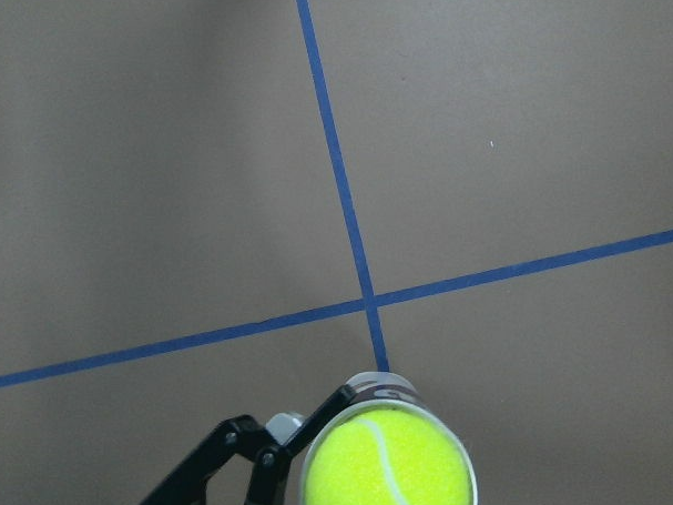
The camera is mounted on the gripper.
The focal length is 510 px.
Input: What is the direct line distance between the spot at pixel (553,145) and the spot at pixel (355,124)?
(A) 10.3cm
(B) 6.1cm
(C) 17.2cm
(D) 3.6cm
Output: C
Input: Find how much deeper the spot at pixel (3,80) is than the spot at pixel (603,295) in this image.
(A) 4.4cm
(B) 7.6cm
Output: B
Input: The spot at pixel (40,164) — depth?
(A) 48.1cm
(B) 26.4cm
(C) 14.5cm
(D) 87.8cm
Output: A
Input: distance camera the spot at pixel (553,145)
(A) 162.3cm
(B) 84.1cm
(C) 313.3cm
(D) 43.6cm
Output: D
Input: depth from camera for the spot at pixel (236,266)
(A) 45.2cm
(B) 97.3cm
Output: A
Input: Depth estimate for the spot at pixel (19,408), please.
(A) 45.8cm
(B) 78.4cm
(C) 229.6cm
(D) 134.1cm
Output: A
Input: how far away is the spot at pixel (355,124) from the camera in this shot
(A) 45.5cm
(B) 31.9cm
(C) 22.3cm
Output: A
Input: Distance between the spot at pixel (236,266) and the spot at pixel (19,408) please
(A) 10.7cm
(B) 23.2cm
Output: B
